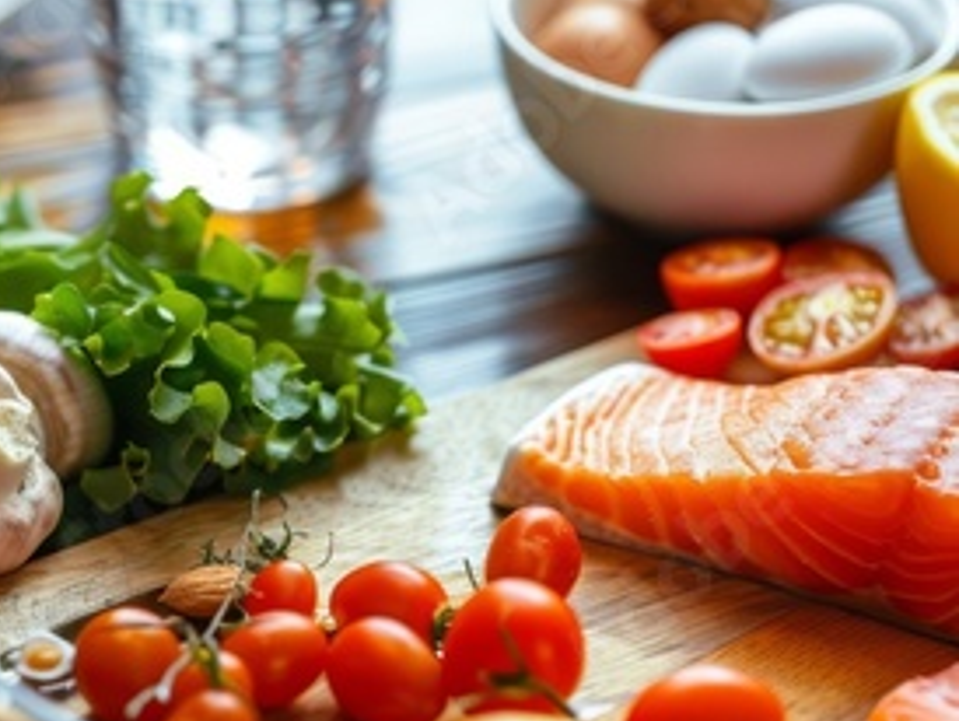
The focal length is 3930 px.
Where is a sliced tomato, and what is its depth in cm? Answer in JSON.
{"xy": [824, 323], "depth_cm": 95.9}
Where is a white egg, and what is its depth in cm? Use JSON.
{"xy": [827, 50], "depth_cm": 98.4}
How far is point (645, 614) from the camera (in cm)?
87.2
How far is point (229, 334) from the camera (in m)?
0.904
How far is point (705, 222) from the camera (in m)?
0.996
